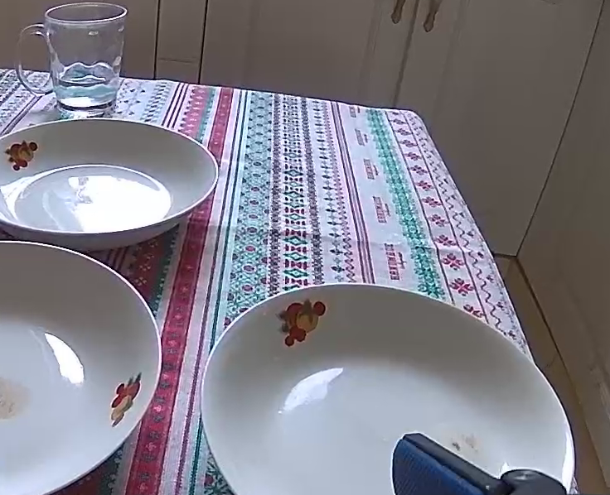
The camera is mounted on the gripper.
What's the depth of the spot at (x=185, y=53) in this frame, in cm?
112.0 cm, roughly.
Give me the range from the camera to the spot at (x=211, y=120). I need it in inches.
That's 23.4 in.
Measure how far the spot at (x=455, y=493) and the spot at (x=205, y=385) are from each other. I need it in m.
Estimated: 0.175 m.
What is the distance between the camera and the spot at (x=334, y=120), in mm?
I'd say 640 mm.
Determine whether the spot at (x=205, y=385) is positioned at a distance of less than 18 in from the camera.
yes
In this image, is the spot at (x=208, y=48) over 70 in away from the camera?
no
